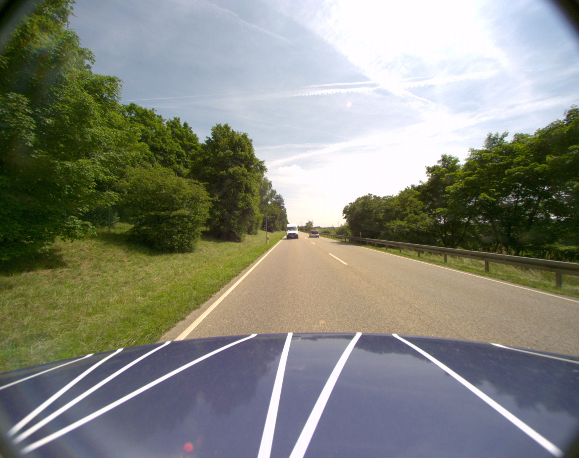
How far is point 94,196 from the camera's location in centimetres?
772

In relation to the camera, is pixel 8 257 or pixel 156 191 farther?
pixel 156 191

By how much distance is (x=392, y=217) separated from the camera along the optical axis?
65.2 feet

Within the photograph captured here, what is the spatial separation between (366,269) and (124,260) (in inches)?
443

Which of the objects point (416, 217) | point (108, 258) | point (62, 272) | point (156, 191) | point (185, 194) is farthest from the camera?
point (416, 217)

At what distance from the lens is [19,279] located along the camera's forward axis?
6067 mm

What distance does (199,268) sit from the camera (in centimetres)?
996

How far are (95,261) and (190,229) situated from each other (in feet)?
16.7

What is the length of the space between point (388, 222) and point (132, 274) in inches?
791

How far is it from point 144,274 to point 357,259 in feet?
32.7

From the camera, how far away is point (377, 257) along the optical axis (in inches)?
468

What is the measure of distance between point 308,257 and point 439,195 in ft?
66.6

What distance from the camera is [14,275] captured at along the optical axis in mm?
6138

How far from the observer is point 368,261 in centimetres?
1042

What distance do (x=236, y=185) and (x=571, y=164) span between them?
27.4 m

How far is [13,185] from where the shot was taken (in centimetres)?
562

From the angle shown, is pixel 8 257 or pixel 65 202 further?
pixel 65 202

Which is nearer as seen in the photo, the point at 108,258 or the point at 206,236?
the point at 108,258

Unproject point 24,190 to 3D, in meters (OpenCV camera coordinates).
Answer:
(-7.66, -1.18, 5.85)

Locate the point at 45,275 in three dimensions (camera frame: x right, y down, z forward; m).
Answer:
(-8.11, 1.47, 6.71)

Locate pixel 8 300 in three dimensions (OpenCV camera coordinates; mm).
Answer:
(-6868, 1688, 4948)

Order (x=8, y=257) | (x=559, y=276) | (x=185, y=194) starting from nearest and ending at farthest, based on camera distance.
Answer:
(x=559, y=276)
(x=8, y=257)
(x=185, y=194)

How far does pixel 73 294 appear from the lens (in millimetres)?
5675
